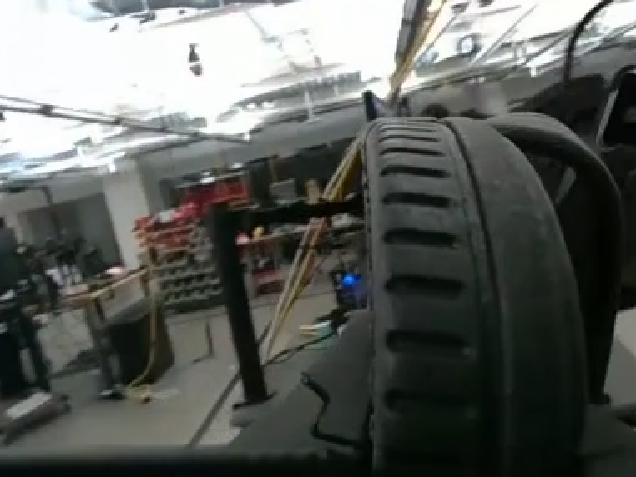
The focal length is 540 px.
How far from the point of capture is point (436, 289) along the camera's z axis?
0.228 feet

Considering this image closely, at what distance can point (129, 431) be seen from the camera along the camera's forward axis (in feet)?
12.151

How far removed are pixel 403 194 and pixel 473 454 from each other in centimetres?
3.6

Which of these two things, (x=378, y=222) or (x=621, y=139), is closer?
(x=378, y=222)

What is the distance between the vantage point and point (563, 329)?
0.214 ft

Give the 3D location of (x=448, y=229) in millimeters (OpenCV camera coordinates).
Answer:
(18, -1, 73)

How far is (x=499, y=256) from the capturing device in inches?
2.78

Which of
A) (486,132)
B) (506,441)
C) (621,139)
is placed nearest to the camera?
(506,441)

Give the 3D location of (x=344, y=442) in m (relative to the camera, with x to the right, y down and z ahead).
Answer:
(0.003, 0.026, 0.069)

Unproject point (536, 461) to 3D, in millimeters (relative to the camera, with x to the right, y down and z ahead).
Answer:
(25, 26, 60)

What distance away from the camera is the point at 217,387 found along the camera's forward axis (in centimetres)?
410.8

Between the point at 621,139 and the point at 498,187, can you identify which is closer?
the point at 498,187

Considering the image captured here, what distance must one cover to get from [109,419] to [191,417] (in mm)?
712

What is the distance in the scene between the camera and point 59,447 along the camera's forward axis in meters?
3.699

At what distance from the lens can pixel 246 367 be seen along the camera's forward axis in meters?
1.116

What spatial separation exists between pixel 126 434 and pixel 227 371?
96.1 centimetres

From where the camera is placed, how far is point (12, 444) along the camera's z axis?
3889 mm

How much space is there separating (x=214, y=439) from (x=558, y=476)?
0.129ft

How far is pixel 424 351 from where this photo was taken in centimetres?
6.6

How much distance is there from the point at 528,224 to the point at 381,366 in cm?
2.8

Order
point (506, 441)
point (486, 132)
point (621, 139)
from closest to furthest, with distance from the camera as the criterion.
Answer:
point (506, 441)
point (486, 132)
point (621, 139)

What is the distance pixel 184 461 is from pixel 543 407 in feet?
0.143

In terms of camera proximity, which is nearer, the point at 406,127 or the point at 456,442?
the point at 456,442
